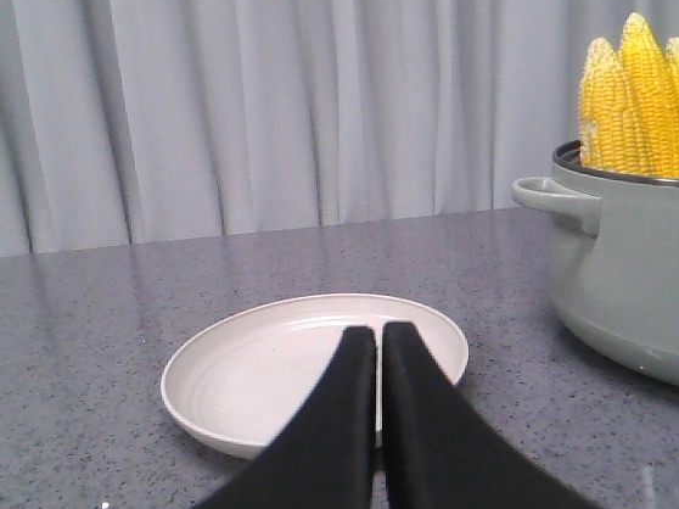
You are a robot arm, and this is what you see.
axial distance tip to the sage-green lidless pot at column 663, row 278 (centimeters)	19.6
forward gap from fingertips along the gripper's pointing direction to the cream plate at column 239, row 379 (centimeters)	23.5
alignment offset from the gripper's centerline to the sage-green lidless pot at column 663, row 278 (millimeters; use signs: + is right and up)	(163, -86)
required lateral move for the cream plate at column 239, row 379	left
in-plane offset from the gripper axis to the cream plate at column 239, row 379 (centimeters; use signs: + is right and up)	(-8.6, -18.0)
